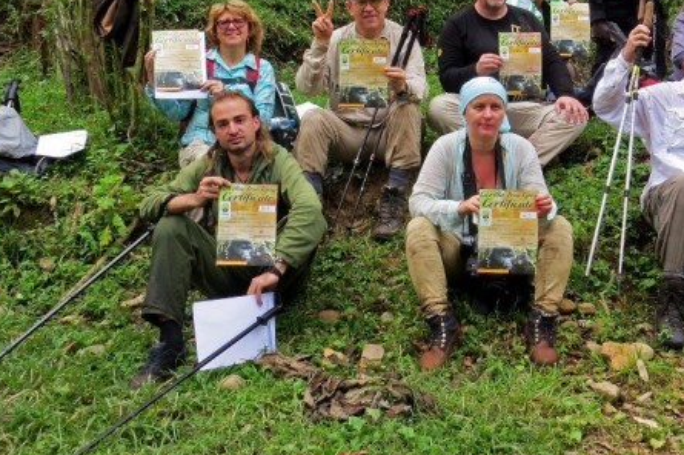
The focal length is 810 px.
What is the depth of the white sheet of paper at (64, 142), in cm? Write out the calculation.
Edges: (35, 149), (87, 141)
Actual span ≈ 39.7 cm
Span in pixels = √((87 − 35)² + (149 − 141)²) = 53 px
Distance from the camera = focal length × actual span ÷ span in pixels = 810 × 39.7 ÷ 53 = 606.7 cm
